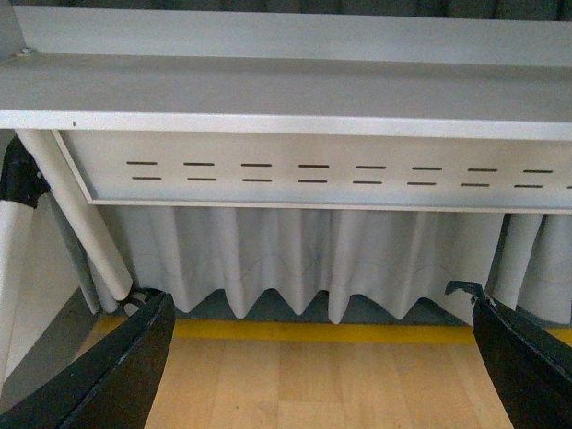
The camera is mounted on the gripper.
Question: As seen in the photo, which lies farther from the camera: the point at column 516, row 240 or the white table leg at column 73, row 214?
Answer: The point at column 516, row 240.

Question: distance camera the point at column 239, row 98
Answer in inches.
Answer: 16.9 inches.

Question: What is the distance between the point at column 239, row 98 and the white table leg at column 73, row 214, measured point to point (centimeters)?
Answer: 36.2 centimeters.

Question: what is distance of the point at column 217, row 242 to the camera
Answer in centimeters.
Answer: 74.5 centimeters.

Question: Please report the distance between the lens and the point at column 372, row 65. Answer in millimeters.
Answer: 560 millimeters.

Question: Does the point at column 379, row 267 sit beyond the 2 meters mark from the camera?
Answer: No.

